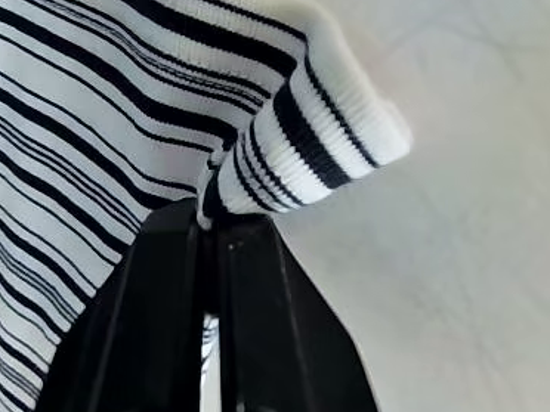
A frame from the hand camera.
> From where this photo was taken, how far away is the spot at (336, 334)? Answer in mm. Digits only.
65
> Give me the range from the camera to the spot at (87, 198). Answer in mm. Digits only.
115
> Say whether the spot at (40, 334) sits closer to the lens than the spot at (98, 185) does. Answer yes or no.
no
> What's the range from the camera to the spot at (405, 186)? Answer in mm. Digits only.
92
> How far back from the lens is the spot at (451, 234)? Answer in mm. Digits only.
93
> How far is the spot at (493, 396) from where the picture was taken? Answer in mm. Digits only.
103
